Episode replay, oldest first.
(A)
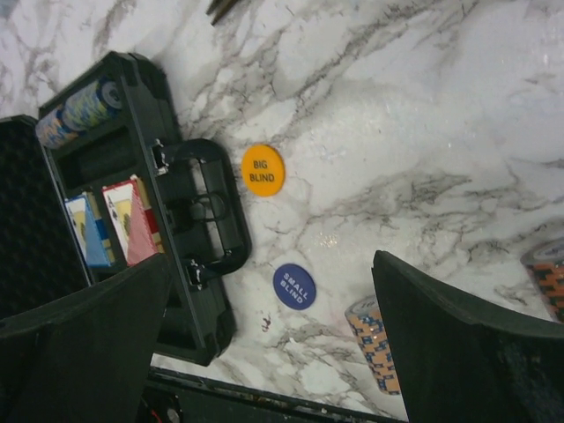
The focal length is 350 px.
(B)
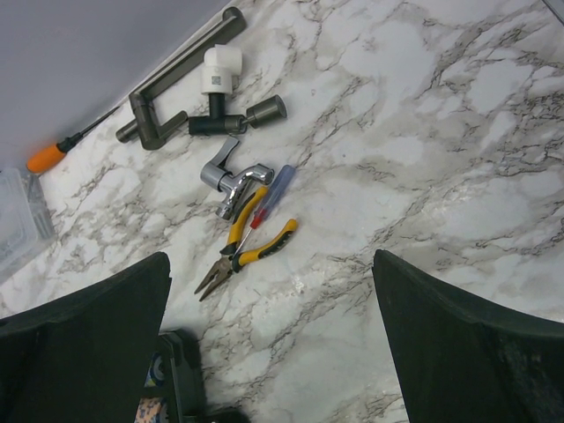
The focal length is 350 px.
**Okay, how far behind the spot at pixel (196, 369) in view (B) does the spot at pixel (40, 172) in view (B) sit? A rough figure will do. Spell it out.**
Fourteen centimetres.

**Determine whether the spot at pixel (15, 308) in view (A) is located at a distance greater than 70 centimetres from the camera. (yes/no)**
No.

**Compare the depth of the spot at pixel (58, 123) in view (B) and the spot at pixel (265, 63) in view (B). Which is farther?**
The spot at pixel (58, 123) in view (B).

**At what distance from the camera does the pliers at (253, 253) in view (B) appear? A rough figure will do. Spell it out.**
Forty centimetres.

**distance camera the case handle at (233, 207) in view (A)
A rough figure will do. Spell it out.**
Thirty-four centimetres.

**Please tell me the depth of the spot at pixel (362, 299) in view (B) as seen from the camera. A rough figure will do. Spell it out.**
Thirty-six centimetres.

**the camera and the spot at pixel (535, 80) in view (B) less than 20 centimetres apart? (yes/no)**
No.

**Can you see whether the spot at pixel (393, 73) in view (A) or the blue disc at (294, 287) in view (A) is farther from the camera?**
The blue disc at (294, 287) in view (A).

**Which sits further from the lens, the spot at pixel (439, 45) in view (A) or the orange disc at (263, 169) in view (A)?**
The orange disc at (263, 169) in view (A).

